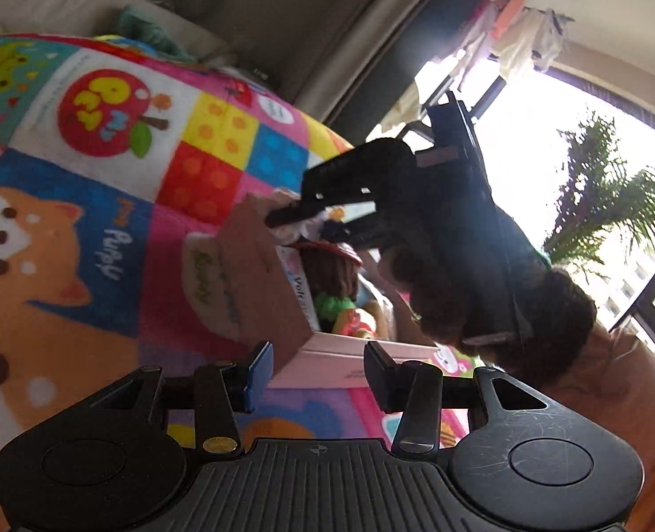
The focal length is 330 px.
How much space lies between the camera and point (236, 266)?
312mm

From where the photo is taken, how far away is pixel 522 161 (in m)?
2.179

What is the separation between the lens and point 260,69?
94.9cm

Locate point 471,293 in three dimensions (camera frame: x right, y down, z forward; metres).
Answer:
(0.084, 0.016, 0.181)

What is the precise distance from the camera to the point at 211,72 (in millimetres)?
497

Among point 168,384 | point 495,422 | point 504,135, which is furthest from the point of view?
point 504,135

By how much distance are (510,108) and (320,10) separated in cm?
202.9

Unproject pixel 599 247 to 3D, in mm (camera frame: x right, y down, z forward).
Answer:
(1458, -101, 1343)

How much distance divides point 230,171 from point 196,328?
238 millimetres

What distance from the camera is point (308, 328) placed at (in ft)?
0.734

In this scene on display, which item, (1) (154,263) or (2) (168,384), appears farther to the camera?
(1) (154,263)

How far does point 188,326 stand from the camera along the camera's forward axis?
0.783ft

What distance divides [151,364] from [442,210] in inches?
8.28

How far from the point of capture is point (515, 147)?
2.228 metres

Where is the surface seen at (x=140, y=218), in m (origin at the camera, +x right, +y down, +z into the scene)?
(-0.187, -0.048, 0.295)

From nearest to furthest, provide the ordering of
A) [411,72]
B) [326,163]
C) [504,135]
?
[326,163]
[411,72]
[504,135]

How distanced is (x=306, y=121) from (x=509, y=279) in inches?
19.45

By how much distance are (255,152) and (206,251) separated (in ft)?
0.586

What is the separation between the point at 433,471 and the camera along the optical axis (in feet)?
0.175

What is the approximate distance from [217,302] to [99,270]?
0.109m

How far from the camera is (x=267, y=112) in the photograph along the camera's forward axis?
479 mm

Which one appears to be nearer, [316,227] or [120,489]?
[120,489]

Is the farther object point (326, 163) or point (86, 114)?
point (86, 114)
